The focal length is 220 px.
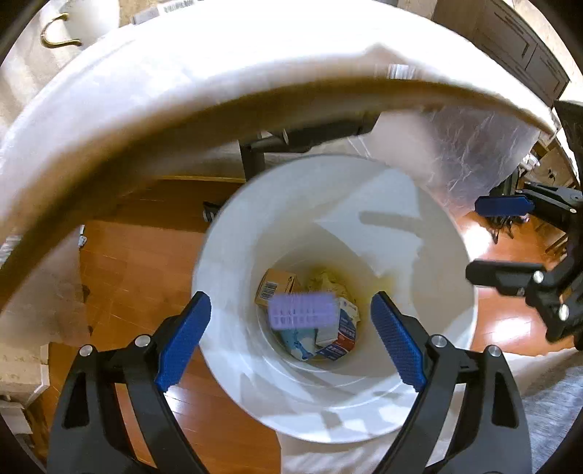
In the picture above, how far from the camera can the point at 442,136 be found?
36.2cm

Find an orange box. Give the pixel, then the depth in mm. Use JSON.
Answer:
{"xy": [273, 288], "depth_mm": 321}

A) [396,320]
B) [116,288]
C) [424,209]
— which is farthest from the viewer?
[116,288]

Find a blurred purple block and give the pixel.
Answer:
[302, 310]

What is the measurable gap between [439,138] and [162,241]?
1.237 meters

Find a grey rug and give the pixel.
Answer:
(554, 419)

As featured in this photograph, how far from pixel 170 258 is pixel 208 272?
975mm

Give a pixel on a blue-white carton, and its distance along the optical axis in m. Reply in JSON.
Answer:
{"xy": [341, 337], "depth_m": 0.318}

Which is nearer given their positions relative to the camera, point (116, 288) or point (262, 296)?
point (262, 296)

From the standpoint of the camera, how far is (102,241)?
1.050 meters

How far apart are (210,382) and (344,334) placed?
2.827 ft

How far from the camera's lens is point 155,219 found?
1.114 metres

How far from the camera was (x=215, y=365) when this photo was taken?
16.3 cm

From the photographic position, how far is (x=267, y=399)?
0.176 meters

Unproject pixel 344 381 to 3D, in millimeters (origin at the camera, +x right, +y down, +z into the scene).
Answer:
(74, 187, 248)

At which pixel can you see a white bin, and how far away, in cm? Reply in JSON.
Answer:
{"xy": [233, 365], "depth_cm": 19.2}

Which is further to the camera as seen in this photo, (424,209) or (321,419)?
(424,209)

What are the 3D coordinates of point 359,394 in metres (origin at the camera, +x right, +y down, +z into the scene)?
(0.078, 0.172, 0.197)

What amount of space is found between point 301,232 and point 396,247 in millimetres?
139

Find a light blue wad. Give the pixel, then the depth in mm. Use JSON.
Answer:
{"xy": [299, 341], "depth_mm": 328}

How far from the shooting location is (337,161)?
0.225 m

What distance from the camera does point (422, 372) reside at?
0.055 metres

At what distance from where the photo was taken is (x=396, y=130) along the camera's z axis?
1.552 ft
